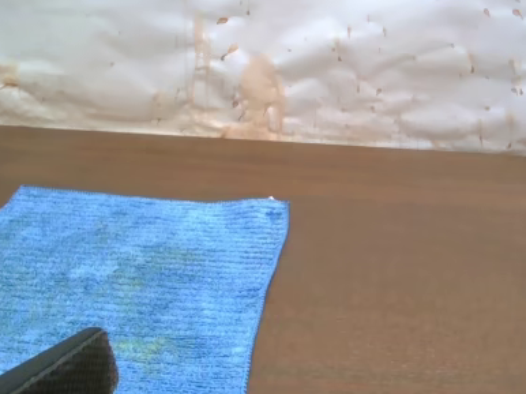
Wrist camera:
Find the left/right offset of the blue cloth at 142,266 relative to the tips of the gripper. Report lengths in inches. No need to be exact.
Roughly 7 inches to the left for the blue cloth at 142,266.

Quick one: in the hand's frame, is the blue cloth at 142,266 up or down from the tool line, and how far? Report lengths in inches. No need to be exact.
In the gripper's own frame, the vertical correction needed to align with the blue cloth at 142,266 is 6 inches down.

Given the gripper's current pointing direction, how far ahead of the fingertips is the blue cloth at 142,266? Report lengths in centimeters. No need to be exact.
Around 23 centimeters forward.

